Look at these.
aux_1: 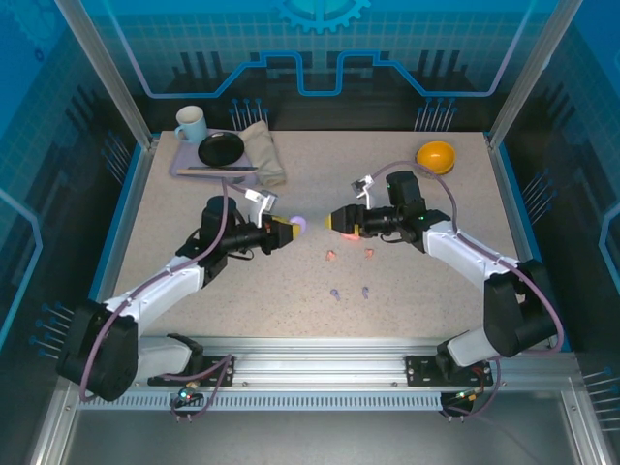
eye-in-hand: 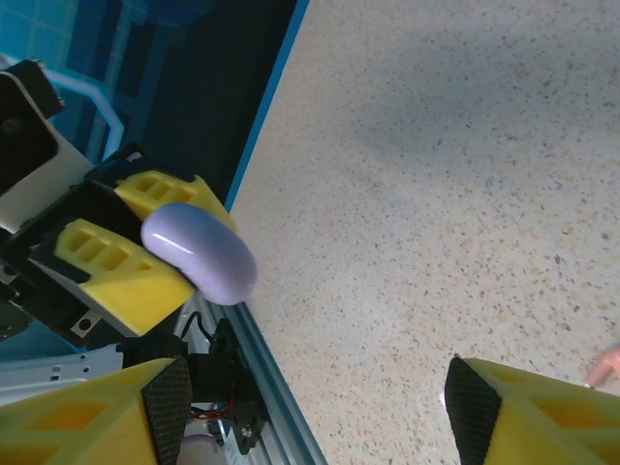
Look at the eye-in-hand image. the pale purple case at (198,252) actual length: 46 mm
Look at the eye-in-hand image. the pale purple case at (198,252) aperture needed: 23 mm
